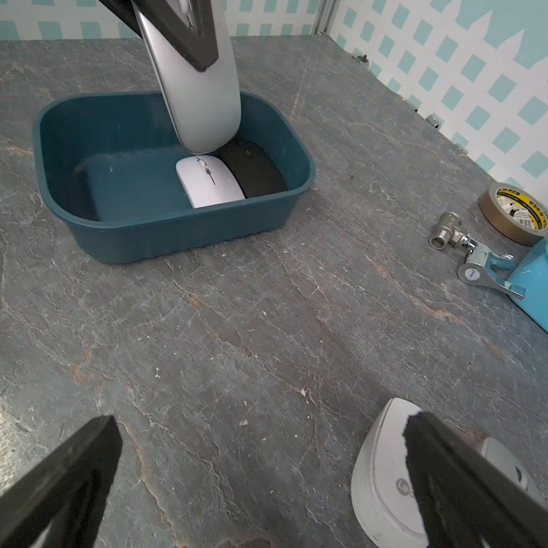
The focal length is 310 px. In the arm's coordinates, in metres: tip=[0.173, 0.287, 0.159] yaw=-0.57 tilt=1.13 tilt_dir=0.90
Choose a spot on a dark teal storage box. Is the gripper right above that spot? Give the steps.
Dark teal storage box: pixel (108, 151)
Where the gripper would land: (216, 483)
Error right in the picture ≈ -0.152 m
Error up in the picture ≈ 0.285 m
Picture right, in the arm's axes = (cos(yaw), sin(yaw)) = (cos(-0.57), sin(-0.57)) = (0.842, -0.540)
Picture up, in the arm's axes = (-sin(yaw), cos(yaw)) = (0.540, 0.842)
Move = error right * picture right + error up * picture up = -0.152 * (0.842, -0.540) + 0.285 * (0.540, 0.842) = (0.026, 0.322) m
New position = tip + move = (0.173, 0.287) + (0.026, 0.322) = (0.199, 0.609) m
Length of the move = sqrt(0.026^2 + 0.322^2) = 0.323 m
Lined up (within 0.02 m)? 0.323 >= 0.02, so no
